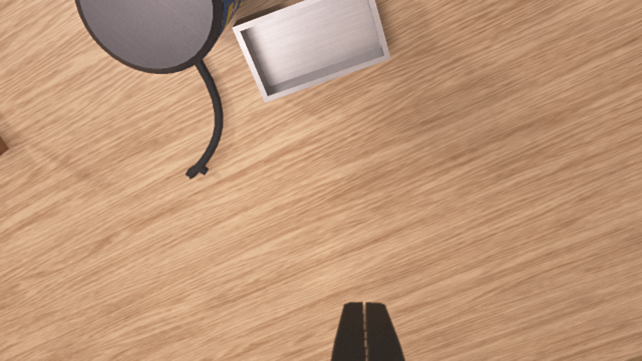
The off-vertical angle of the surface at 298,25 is 90°.
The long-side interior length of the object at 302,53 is 8.6 centimetres.
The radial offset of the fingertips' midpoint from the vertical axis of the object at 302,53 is 1.8 centimetres.
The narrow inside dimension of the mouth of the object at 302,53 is 4.8 centimetres.
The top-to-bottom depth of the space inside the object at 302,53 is 2.1 centimetres.
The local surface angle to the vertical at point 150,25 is 90°.
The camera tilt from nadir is 31°.
